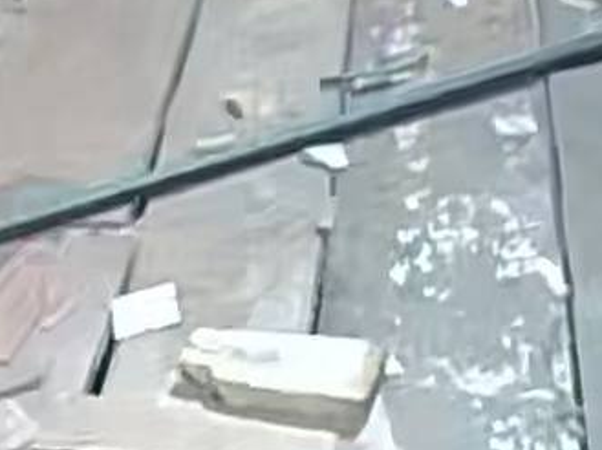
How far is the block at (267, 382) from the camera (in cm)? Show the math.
Opposite edges: (180, 353), (378, 393)
Real size: about 13.3 cm
Size in pixels = sqrt((378 - 180)^2 + (393 - 353)^2) = 202 px
Focal length: about 1390 px
Depth = focal length * real size / size in pixels = 1390 * 13.3 / 202 = 91.5 cm
